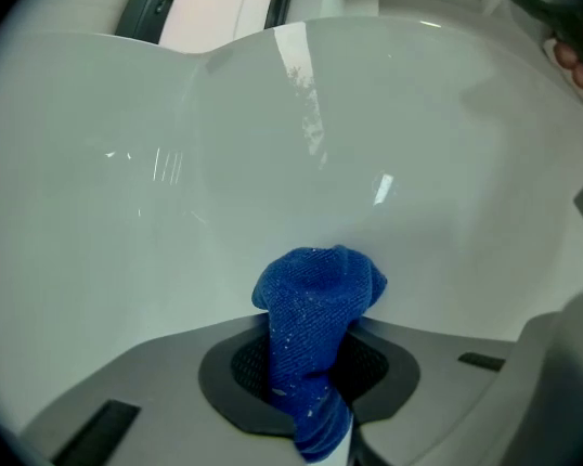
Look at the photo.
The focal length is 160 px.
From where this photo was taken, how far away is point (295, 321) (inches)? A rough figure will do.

About 3 inches.

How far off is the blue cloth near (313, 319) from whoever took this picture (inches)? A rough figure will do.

That's 3 inches.

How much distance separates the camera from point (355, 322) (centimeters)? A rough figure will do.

Looks like 8 centimeters.

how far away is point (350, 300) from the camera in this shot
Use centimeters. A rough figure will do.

It's roughly 8 centimeters from the lens.

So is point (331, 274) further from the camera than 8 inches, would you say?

No.

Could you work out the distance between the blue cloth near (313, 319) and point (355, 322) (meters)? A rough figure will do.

They're about 0.03 meters apart.

